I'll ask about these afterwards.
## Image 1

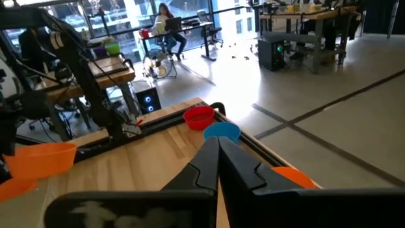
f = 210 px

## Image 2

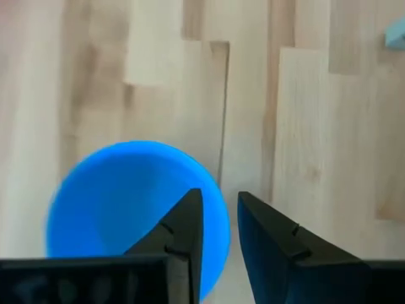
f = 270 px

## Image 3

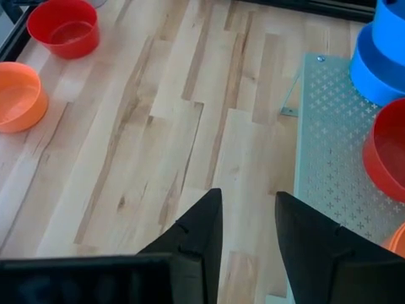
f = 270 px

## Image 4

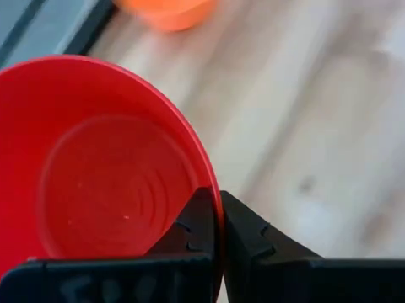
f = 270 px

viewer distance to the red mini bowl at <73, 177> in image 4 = 14cm
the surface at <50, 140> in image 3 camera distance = 47cm
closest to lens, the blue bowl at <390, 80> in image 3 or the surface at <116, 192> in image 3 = the blue bowl at <390, 80> in image 3
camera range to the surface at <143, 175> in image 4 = 14cm
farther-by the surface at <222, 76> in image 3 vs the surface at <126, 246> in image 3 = 12cm
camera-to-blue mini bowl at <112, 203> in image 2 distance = 22cm
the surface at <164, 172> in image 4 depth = 13cm
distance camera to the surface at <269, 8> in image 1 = 389cm
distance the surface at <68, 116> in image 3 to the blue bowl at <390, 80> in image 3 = 48cm
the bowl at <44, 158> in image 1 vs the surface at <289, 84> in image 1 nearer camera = the bowl at <44, 158> in image 1
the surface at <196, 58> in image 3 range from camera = 53cm
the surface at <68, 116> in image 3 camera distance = 48cm
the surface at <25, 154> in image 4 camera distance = 13cm
